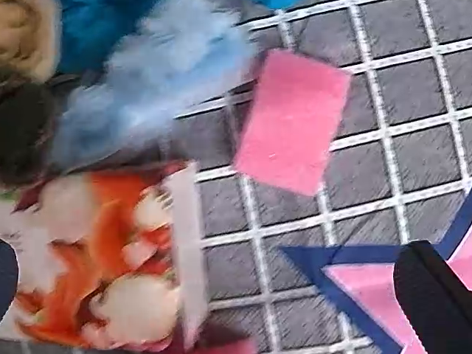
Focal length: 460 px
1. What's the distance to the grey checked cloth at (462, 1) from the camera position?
233 mm
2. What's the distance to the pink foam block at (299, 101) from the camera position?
226 mm
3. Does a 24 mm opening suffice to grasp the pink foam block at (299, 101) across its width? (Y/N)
N
